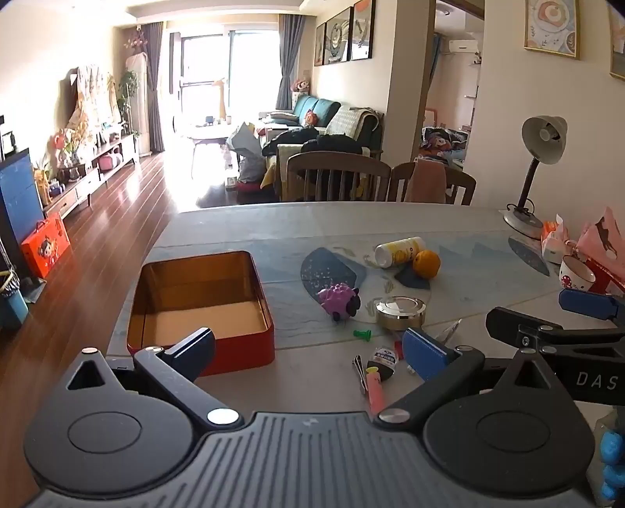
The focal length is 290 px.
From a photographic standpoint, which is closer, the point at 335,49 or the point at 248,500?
the point at 248,500

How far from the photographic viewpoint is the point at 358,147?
2.052 m

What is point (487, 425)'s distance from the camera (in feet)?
0.157

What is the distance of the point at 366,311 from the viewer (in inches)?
17.69

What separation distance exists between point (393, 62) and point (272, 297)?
7.141ft

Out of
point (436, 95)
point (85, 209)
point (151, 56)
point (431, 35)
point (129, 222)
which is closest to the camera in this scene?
point (431, 35)

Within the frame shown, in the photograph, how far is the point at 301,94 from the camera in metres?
4.201

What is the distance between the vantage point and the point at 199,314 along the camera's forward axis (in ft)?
1.377

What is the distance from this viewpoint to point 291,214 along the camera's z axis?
71.6cm

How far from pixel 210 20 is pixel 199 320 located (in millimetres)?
5039

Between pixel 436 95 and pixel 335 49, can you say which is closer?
pixel 335 49

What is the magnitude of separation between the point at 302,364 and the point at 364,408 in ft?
0.321

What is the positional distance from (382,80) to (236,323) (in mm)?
2329

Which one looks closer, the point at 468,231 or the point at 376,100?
the point at 468,231

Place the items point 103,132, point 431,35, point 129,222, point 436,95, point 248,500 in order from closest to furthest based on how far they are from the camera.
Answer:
point 248,500 < point 431,35 < point 129,222 < point 103,132 < point 436,95

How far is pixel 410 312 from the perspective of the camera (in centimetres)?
38.9

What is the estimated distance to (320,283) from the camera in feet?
1.642

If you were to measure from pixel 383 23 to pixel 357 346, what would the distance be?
2533 mm

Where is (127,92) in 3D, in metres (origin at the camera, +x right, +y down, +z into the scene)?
(-2.637, -2.456, 3.121)

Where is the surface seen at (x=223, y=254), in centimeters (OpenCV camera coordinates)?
(-13.5, -0.9, 45.2)

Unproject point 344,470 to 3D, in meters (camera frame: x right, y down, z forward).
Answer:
(0.006, 0.038, 0.043)

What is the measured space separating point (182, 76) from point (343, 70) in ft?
9.527

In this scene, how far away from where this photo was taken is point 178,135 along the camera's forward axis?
4.354 metres
